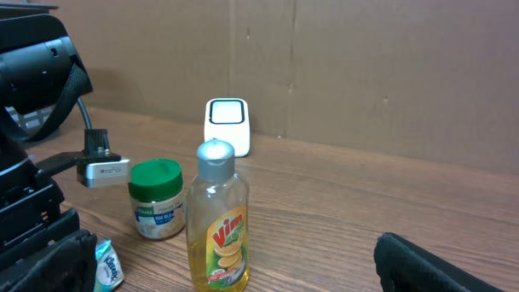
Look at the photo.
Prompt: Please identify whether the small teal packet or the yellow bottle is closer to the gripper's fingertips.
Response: The yellow bottle.

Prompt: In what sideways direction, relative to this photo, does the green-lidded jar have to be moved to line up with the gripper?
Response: Right.

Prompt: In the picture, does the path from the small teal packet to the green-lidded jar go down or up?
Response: Up.

